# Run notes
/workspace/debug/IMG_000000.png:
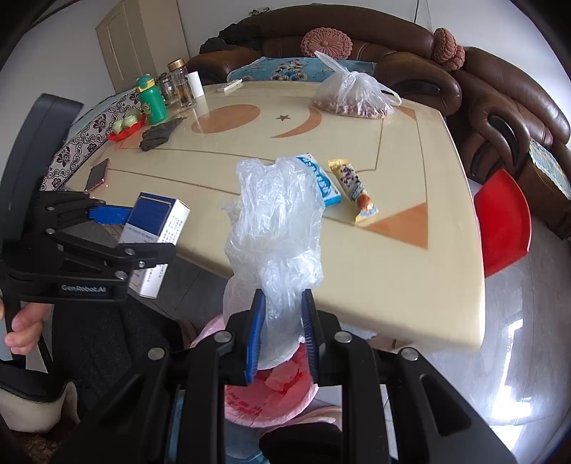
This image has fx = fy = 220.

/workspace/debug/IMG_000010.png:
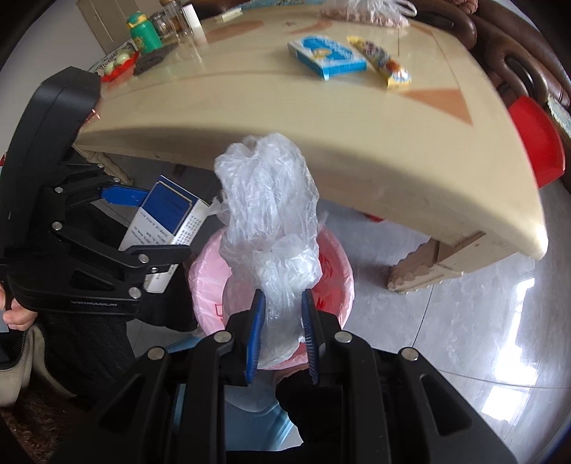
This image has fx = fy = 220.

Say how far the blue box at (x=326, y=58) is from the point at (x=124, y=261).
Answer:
Approximately 28.6 centimetres.
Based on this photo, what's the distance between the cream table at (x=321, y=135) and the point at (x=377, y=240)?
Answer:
Somewhere around 50.1 centimetres.
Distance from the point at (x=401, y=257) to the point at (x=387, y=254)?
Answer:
Looks like 4.5 centimetres.
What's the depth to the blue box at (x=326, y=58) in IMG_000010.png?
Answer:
The blue box at (x=326, y=58) in IMG_000010.png sits about 19.0 centimetres away.
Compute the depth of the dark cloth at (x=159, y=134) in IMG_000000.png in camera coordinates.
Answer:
50.2 centimetres.
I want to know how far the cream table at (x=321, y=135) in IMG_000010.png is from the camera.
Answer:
Roughly 17.1 centimetres from the viewpoint.
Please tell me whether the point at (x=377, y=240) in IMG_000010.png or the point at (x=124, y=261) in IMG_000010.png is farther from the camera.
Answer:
The point at (x=377, y=240) in IMG_000010.png is the more distant one.
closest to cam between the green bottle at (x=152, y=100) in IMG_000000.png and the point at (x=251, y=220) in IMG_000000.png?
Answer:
The point at (x=251, y=220) in IMG_000000.png is nearer the lens.
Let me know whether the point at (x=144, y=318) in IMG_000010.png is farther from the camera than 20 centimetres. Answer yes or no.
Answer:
yes
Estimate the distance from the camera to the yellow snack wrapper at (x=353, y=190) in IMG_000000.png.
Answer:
Depth: 29.8 centimetres.
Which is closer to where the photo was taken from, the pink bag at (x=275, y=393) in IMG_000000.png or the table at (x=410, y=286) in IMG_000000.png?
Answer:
The table, it seems.
